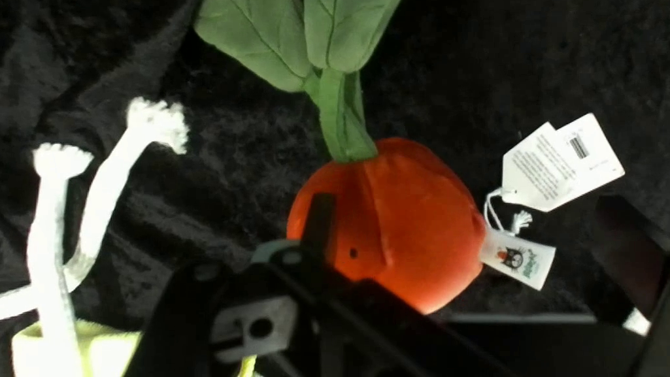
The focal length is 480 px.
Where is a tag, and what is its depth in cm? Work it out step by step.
Location: (538, 163)
Edge pixels: (504, 201), (572, 149)
Apparent size = sqrt((572 - 504)^2 + (201 - 149)^2) = 86 px
Physical size: about 4.0 cm
Distance from the camera = focal length * physical size / apparent size = 480 * 4.0 / 86 = 22.3 cm
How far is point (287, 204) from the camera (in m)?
0.244
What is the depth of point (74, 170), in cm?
24.3
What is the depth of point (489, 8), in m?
0.218
